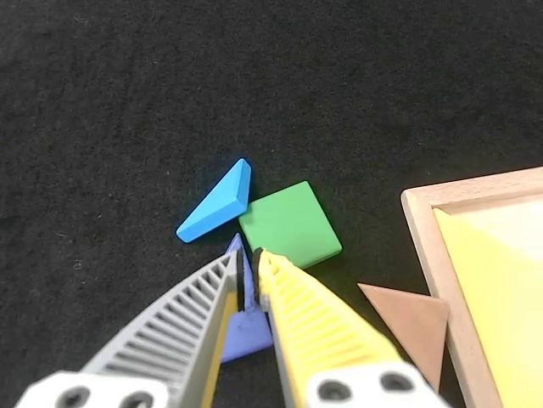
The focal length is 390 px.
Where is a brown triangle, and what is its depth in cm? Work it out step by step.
Location: (411, 323)
Edges: (396, 338), (445, 302)
Size in pixels = √((445 − 396)² + (338 − 302)²) = 61 px
Real size ≈ 2.5 cm
Depth = focal length × real size / size in pixels = 390 × 2.5 / 61 = 16.0 cm
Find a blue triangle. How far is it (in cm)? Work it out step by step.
Location: (217, 207)
Edges: (193, 240), (250, 176)
Size in pixels = √((250 − 193)² + (240 − 176)²) = 86 px
Real size ≈ 3.9 cm
Depth = focal length × real size / size in pixels = 390 × 3.9 / 86 = 17.7 cm
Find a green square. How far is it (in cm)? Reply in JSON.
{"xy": [290, 224], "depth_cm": 16.7}
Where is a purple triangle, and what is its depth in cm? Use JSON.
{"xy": [245, 333], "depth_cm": 14.9}
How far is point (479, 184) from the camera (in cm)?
18.2
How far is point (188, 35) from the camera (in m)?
0.225
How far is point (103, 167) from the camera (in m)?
0.191
